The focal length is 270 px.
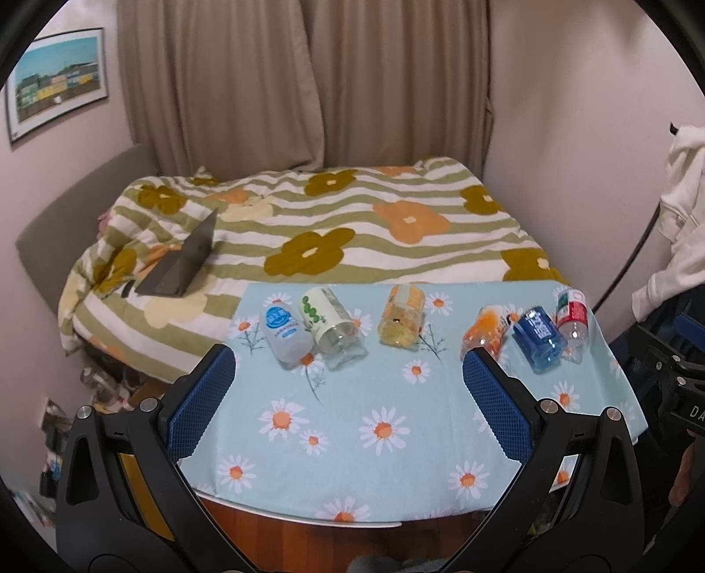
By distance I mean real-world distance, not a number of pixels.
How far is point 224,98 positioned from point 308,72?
0.528 m

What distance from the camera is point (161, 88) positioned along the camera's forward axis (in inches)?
40.70

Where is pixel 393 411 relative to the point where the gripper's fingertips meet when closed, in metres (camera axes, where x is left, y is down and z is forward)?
(-0.057, 0.153, 0.192)

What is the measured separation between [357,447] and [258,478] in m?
0.133

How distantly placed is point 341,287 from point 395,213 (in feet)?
2.023

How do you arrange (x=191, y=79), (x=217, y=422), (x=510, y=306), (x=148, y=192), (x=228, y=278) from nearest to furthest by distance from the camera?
(x=217, y=422), (x=510, y=306), (x=228, y=278), (x=148, y=192), (x=191, y=79)

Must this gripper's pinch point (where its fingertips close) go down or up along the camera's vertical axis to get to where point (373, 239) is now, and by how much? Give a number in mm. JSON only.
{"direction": "up", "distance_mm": 135}

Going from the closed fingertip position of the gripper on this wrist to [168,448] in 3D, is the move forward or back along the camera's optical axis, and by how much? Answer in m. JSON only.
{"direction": "back", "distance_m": 0.078}

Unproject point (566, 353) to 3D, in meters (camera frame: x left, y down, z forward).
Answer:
(-0.380, 0.147, 0.348)

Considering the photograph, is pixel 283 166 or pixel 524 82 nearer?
pixel 524 82

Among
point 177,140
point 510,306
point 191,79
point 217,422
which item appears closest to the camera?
point 217,422

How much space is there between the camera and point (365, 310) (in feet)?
1.511

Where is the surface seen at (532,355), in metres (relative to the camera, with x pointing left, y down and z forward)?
(-0.282, 0.134, 0.338)

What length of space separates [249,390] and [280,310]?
5.06 inches

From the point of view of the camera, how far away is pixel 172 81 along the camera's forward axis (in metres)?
1.051

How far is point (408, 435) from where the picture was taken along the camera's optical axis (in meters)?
0.294

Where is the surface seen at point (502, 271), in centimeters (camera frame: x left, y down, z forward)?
(-40.6, 0.4, 64.7)

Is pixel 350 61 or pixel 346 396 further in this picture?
pixel 350 61

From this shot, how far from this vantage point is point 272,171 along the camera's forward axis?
4.771ft

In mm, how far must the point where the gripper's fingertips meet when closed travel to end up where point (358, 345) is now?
288

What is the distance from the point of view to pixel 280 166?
4.828ft

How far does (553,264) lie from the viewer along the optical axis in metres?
0.900

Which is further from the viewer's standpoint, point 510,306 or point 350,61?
point 350,61

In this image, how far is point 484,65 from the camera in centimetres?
105.5

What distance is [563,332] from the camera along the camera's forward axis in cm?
34.2

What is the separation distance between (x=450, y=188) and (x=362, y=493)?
126.4cm

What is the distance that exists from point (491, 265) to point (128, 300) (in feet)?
3.866
